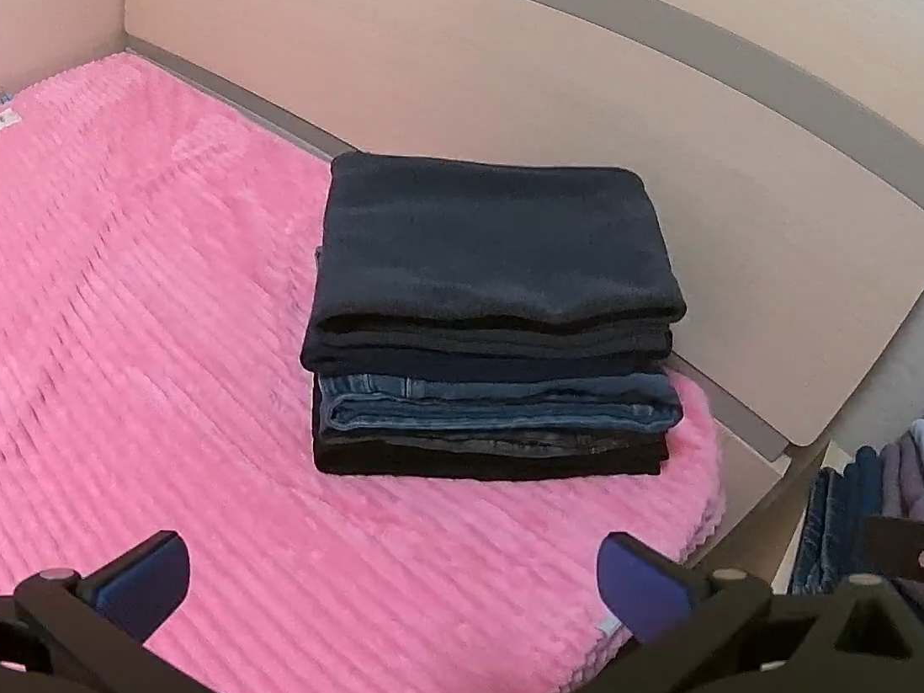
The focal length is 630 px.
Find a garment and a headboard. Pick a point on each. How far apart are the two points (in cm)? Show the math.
Garment: at (445, 260), depth ~ 52.3 cm
Headboard: at (427, 2), depth ~ 74.0 cm
Difference across the image ~ 42.1 cm
Depth difference = 74.0 - 52.3 = 21.7 cm
Total distance = sqrt(difference across the image**2 + depth difference**2) = sqrt(42.1**2 + 21.7**2) = 47.4 cm
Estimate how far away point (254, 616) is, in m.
0.532
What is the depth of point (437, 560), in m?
0.578
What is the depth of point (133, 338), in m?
0.732
